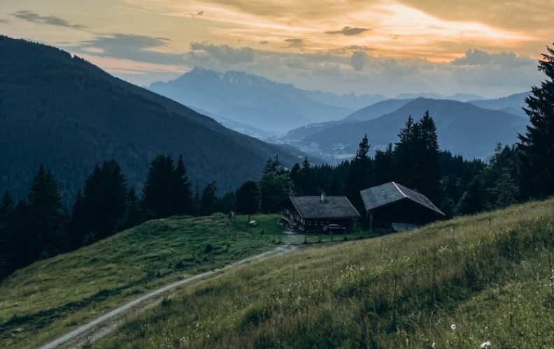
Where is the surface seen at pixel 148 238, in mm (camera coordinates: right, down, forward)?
(-15943, 7950, 48969)

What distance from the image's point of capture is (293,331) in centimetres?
952

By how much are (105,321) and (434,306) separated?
1787 cm

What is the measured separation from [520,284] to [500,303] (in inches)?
37.6

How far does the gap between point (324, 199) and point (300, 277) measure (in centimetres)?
4526

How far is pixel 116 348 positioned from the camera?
1334cm

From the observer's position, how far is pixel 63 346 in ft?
57.3

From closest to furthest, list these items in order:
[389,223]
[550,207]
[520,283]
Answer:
[520,283]
[550,207]
[389,223]

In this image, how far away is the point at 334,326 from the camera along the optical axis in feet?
29.8

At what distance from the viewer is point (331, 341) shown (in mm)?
8570

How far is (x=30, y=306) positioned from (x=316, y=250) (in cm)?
2024

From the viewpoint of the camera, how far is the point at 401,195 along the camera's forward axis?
56281 mm

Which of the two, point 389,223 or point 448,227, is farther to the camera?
point 389,223

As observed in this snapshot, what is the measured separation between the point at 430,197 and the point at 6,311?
65264mm

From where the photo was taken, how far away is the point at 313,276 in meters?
16.3

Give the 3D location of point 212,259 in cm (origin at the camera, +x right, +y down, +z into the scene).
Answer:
(-596, 783, 3634)

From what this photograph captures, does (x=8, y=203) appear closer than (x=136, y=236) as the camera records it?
No

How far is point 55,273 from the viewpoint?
1459 inches

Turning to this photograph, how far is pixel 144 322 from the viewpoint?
16.7 m

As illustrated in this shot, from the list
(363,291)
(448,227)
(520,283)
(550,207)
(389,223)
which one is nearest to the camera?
(520,283)

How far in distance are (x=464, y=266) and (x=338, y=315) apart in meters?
3.64

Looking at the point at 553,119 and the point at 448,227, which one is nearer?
the point at 448,227

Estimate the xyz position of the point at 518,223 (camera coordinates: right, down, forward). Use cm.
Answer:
(846, 173, 1380)
